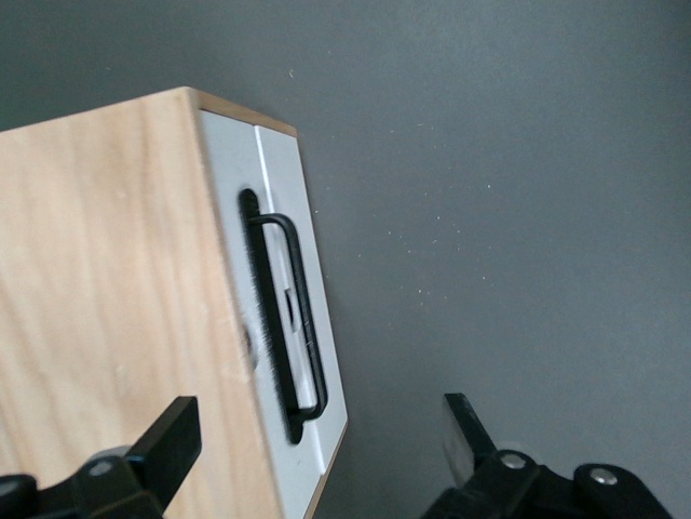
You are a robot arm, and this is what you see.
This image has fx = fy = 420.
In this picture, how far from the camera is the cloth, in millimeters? no cloth in view
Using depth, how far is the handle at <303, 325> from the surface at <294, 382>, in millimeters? 53
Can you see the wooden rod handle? no
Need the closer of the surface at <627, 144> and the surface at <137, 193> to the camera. surface at <137, 193>
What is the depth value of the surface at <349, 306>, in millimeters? 484
